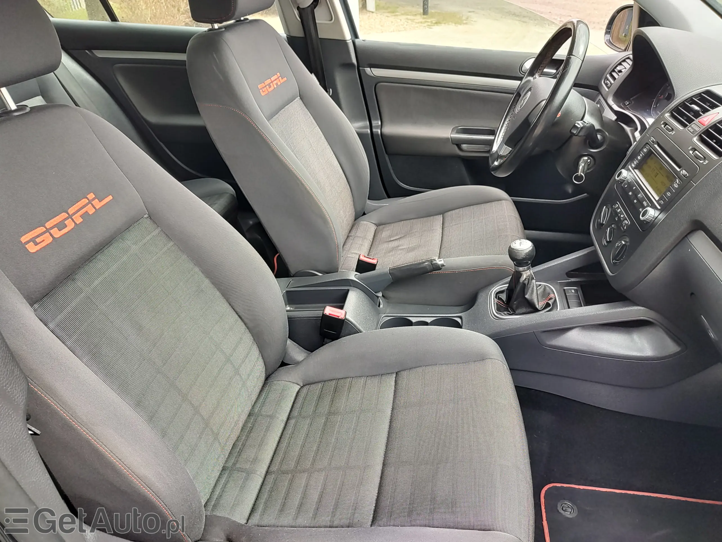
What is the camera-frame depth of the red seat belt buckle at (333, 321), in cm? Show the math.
Opposite edges: (336, 307), (327, 339)
True size across the view ≈ 6.7 cm
Size in the image = √((336 - 327)² + (339 - 307)²) = 33 px
Focal length ≈ 480 px
Depth = focal length · true size / size in the image = 480 · 6.7 / 33 = 97.5 cm
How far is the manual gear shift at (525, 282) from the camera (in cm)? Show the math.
Opposite edges: (524, 239), (524, 313)
True size across the view ≈ 15.2 cm
Size in the image = 313 - 239 = 74 px
Depth = focal length · true size / size in the image = 480 · 15.2 / 74 = 98.6 cm
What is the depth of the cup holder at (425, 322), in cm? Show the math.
Opposite edges: (381, 322), (461, 322)
True size across the view ≈ 18.4 cm
Size in the image = 461 - 381 = 80 px
Depth = focal length · true size / size in the image = 480 · 18.4 / 80 = 110.4 cm
